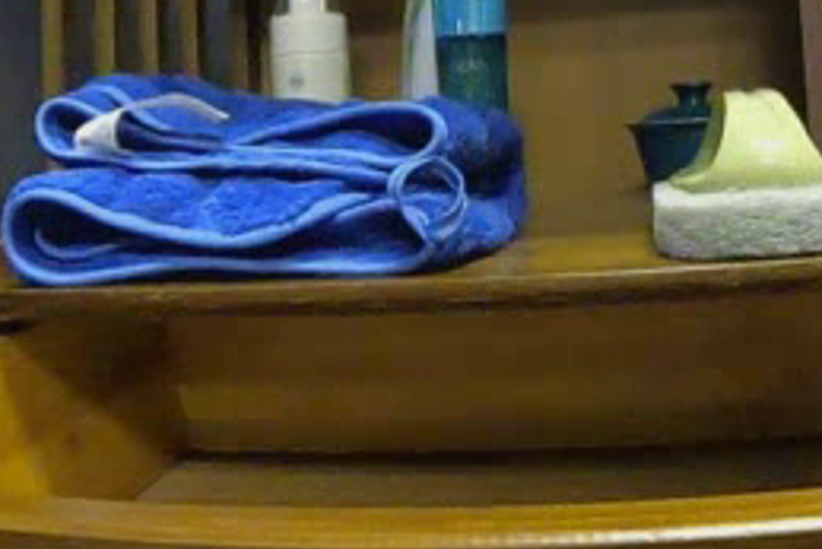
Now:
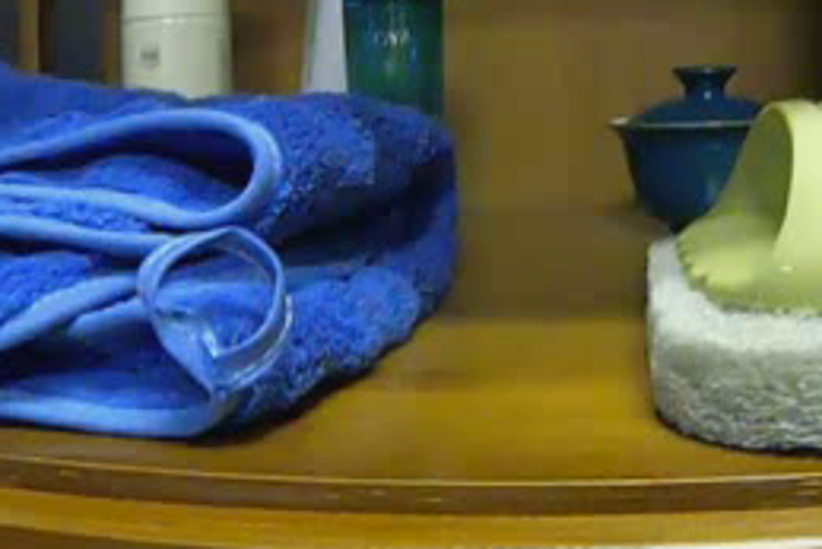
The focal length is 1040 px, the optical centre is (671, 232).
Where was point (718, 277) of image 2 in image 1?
[687, 183]
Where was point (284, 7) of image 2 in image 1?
[385, 45]
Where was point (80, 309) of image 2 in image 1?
[341, 208]
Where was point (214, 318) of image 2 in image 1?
[426, 208]
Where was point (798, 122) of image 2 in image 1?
[728, 102]
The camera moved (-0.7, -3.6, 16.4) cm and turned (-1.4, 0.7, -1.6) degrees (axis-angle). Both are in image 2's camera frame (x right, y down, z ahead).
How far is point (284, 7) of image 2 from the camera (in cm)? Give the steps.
In image 1: (385, 45)
Lens distortion: too large to triangulate
Depth ≈ 47.2 cm
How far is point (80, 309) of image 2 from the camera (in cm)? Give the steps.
In image 1: (341, 208)
Lens distortion: too large to triangulate
Depth ≈ 16.4 cm
